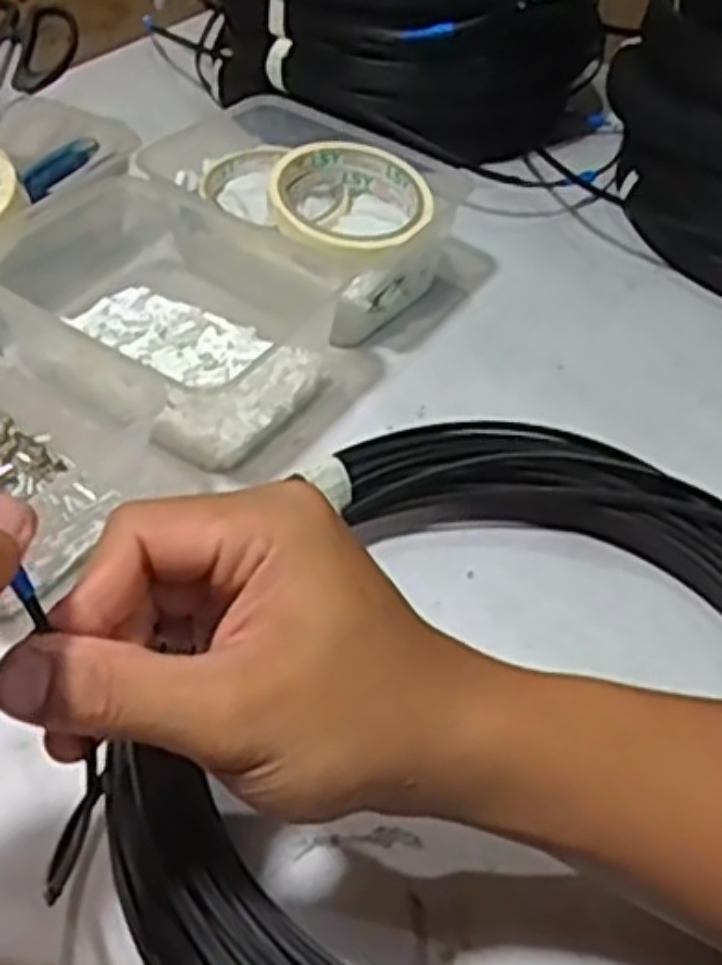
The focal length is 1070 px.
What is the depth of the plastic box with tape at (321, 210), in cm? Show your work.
Edges: (215, 115), (422, 298)
Actual size ≈ 16.5 cm
Size in pixels = √((422 − 215)² + (298 − 115)²) = 276 px
Depth = focal length × actual size ÷ size in pixels = 1070 × 16.5 ÷ 276 = 64.0 cm
